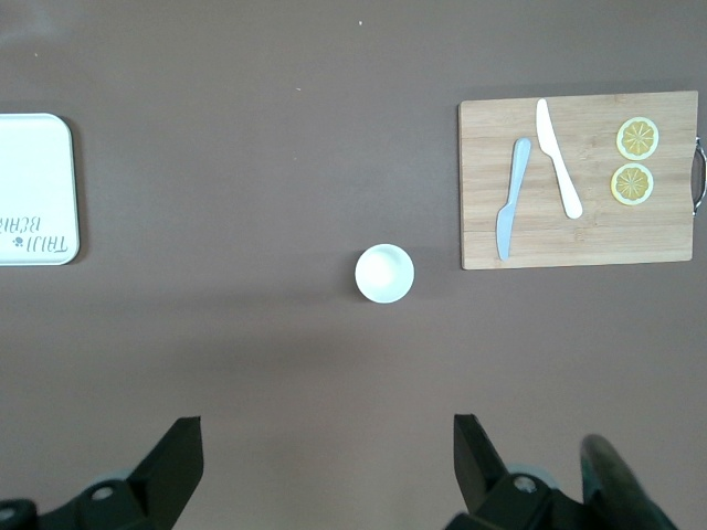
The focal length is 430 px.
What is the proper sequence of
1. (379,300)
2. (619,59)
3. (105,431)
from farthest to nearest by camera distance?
(105,431)
(619,59)
(379,300)

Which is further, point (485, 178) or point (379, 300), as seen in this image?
point (485, 178)

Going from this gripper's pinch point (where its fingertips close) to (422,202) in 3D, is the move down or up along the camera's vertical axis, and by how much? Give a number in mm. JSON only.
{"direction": "up", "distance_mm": 154}

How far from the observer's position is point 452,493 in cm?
66.7

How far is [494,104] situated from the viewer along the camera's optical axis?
0.602m

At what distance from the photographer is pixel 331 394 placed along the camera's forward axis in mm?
656

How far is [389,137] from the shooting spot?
2.032 feet

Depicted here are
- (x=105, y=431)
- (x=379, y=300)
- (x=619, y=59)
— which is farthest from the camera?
(x=105, y=431)

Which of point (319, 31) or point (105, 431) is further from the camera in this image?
point (105, 431)

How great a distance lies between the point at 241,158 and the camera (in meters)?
0.626

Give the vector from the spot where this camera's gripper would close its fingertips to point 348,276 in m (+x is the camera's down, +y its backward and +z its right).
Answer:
(-0.045, -0.475, 0.000)

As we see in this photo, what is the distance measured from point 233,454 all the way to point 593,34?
2.696 ft

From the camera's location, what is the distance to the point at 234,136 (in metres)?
0.623

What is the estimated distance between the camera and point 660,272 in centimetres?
63.0

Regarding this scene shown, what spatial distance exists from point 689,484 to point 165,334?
2.768ft

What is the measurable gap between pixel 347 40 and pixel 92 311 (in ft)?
1.828

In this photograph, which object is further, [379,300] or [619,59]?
[619,59]

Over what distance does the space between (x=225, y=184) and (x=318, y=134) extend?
0.156m

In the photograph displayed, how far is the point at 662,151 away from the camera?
605mm

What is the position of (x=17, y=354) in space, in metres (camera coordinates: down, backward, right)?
(0.137, -0.659, -0.527)

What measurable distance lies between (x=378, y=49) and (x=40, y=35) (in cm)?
48.9

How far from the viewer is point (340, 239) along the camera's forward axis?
634 mm

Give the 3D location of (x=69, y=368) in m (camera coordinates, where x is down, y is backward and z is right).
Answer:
(0.158, -0.659, -0.447)

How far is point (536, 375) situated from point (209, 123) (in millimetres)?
617

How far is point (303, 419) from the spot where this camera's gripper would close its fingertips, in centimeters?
53.1

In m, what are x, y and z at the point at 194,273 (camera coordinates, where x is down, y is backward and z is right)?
(0.010, -0.642, -0.242)

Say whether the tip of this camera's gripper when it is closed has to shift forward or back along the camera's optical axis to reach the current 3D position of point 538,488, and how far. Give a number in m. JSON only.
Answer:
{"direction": "back", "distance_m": 0.062}
